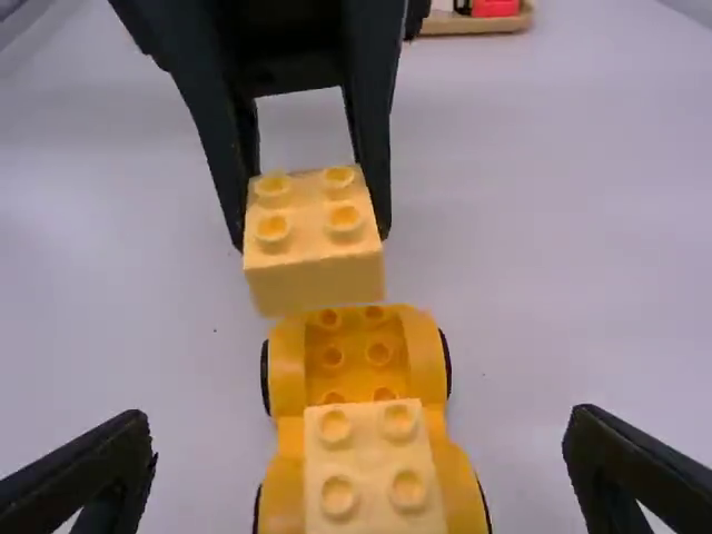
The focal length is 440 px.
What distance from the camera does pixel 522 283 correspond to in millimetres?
197

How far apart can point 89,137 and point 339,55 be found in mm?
219

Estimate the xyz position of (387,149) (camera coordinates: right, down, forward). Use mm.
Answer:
(8, -32, 113)

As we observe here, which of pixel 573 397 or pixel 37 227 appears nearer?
pixel 573 397

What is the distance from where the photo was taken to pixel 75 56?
38.0 centimetres

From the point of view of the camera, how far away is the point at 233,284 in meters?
0.197

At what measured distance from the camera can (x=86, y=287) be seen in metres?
0.196

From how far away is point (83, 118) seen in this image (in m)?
0.303

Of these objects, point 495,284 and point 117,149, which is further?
point 117,149

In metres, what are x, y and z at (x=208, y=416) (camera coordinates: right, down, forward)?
(-0.053, 0.051, 0.155)

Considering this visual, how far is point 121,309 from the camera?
0.187m

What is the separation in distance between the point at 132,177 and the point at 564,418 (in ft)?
0.831

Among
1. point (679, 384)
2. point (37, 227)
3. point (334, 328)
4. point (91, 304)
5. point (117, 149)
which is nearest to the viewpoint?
point (334, 328)

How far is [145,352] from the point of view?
173mm

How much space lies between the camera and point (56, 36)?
414 mm

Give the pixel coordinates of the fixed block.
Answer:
[375,474]

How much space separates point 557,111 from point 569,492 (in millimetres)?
262

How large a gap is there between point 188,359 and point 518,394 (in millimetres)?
127
